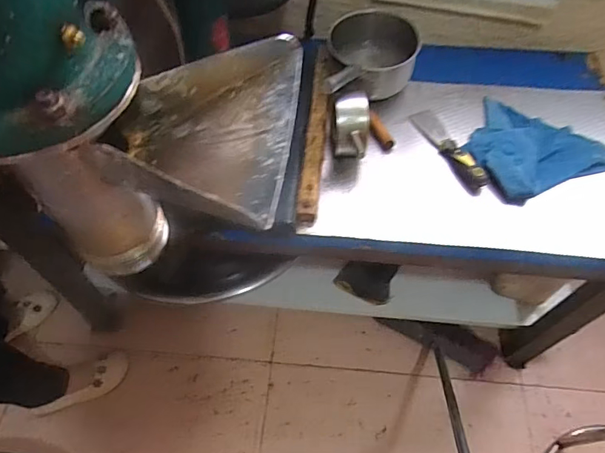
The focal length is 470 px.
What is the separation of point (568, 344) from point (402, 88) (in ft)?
2.642

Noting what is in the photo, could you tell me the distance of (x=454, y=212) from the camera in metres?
0.792

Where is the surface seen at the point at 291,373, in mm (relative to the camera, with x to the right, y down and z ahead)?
(-26, 357, 1138)

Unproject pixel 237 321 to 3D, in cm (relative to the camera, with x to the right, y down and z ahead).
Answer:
(-16.9, 24.8, 121.5)

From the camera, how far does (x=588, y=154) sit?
818mm

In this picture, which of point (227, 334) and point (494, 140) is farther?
point (227, 334)

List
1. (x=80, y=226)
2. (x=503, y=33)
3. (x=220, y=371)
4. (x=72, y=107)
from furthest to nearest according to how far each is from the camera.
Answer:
(x=220, y=371), (x=503, y=33), (x=80, y=226), (x=72, y=107)

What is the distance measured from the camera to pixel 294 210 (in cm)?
71.7

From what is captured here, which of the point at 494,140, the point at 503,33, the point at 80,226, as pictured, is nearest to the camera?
the point at 80,226

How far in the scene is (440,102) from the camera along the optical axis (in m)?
0.879

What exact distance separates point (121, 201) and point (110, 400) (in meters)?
0.901

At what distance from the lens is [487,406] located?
3.607ft

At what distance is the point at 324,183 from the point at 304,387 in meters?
0.546

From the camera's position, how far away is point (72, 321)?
1.225 metres

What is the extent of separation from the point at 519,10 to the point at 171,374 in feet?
3.717

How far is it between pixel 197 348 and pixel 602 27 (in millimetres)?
1180

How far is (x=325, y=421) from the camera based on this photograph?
1.069 meters

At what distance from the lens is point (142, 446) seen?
1.077 metres

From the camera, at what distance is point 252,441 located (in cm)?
105.0

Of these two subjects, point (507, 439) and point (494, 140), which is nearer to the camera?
point (494, 140)

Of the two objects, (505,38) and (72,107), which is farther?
(505,38)

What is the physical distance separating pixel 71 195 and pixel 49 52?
0.418ft

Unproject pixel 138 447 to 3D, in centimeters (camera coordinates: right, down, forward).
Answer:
(-37.6, 50.8, 107.5)
